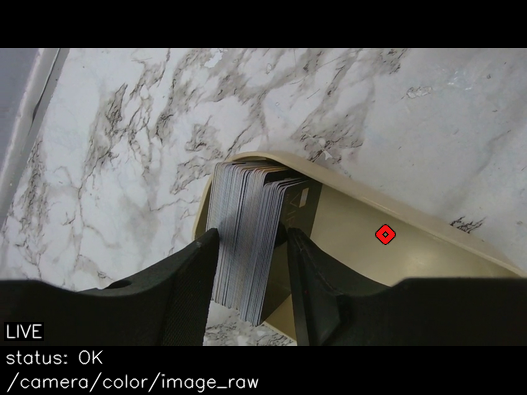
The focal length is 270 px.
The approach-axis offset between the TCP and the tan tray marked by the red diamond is 0.011 m.
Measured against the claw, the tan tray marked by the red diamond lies right.
